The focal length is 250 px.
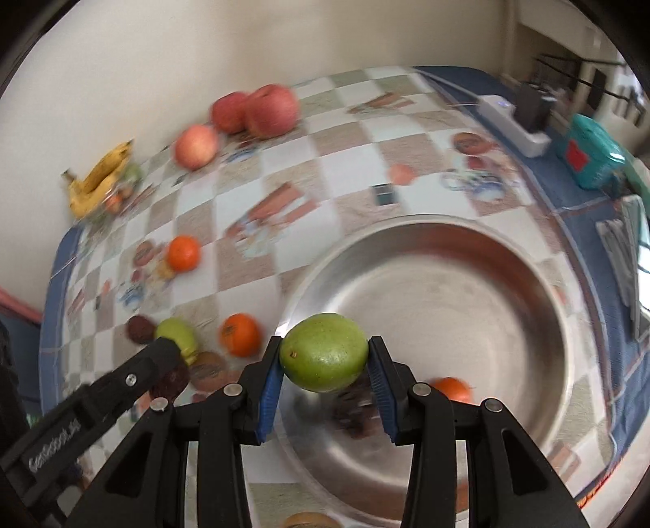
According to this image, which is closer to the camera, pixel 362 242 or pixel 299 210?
pixel 362 242

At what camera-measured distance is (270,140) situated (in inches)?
11.65

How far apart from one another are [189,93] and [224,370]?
46.2 cm

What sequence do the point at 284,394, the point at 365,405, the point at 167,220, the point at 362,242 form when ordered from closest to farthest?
the point at 365,405
the point at 284,394
the point at 362,242
the point at 167,220

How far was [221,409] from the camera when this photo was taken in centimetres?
6.4

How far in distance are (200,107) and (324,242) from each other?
39.4 centimetres

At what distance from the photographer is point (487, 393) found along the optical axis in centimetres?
14.5

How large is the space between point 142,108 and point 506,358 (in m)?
0.641

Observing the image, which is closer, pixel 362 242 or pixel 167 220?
pixel 362 242

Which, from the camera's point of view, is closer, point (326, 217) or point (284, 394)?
point (284, 394)

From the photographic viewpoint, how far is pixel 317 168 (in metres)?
0.248

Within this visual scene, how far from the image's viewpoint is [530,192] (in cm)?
18.8

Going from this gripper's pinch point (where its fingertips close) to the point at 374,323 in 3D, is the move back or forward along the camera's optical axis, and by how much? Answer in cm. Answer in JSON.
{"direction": "forward", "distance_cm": 5.7}

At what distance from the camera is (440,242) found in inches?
7.08

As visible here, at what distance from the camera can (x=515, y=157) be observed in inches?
7.92

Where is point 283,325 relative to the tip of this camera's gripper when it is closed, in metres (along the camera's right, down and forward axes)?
(-0.029, -0.005, 0.039)

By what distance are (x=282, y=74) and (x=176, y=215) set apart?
309 millimetres

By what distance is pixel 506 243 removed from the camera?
152mm

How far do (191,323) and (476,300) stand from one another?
259 millimetres

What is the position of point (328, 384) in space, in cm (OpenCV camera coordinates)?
(0.2, 4.0, 8.9)

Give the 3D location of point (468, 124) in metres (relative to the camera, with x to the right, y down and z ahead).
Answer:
(0.181, -0.194, 0.229)

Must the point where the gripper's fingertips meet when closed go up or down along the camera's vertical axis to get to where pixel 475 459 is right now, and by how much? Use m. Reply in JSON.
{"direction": "down", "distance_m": 0.018}

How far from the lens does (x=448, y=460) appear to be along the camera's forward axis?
4.4 cm

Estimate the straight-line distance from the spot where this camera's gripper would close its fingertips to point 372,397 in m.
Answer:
0.049

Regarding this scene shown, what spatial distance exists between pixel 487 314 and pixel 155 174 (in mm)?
532

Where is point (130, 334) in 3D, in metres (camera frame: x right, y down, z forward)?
(-0.208, 0.060, 0.204)

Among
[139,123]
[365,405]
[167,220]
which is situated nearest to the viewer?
[365,405]
